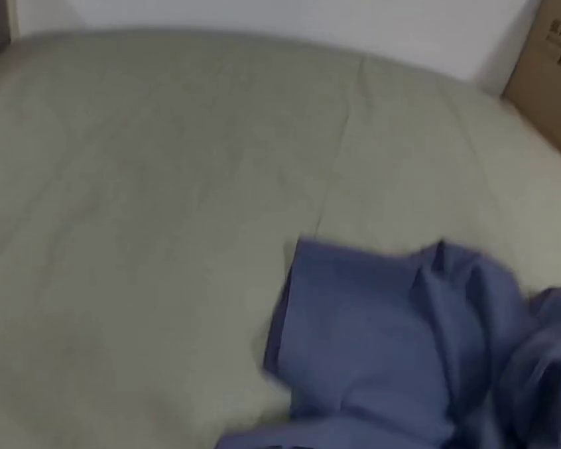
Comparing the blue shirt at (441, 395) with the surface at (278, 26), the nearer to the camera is the blue shirt at (441, 395).
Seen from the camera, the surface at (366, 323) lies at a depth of 9.7 inches.
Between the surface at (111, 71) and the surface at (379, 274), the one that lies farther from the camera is the surface at (111, 71).
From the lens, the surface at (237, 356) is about 9.1 inches away.
